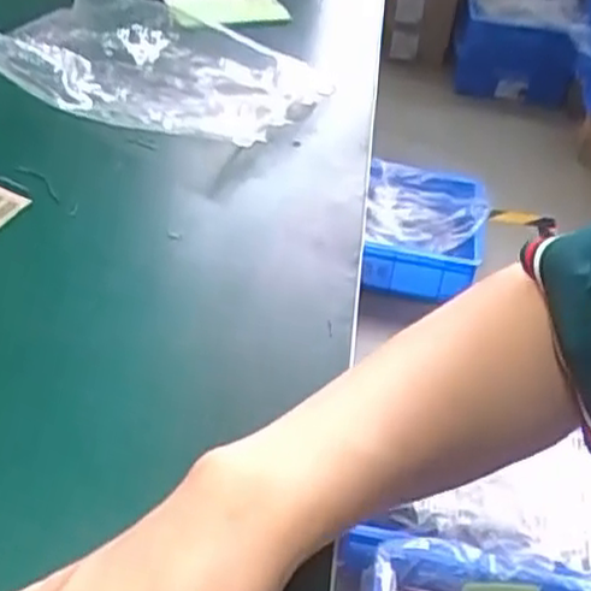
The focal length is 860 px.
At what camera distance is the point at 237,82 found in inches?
25.14

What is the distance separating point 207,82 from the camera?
2.102ft

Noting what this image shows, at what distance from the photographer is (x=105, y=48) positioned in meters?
0.66

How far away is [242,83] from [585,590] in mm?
775

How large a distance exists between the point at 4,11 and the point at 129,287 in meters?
1.23

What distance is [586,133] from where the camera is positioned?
2.09m

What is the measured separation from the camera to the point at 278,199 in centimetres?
53.2

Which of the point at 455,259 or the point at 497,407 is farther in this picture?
the point at 455,259

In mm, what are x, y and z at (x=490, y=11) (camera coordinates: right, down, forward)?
(536, -780, 2402)

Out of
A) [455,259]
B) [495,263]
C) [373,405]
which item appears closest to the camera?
[373,405]

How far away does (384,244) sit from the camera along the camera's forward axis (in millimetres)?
1589

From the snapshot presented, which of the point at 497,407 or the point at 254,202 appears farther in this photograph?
the point at 254,202

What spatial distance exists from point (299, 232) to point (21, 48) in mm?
261

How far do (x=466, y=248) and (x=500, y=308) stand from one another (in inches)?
51.32

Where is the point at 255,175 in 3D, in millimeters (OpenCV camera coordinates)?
(-25, -76, 551)

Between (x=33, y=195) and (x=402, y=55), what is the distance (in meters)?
2.14

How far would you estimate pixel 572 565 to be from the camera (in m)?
1.07

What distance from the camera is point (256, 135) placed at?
57.0 centimetres

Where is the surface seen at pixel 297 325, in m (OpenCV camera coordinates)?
(0.001, 0.016, 0.457)

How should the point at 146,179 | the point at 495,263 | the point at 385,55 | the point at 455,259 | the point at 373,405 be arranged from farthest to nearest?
1. the point at 385,55
2. the point at 495,263
3. the point at 455,259
4. the point at 146,179
5. the point at 373,405

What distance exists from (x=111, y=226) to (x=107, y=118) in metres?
0.12

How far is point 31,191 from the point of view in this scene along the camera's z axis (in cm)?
51.2
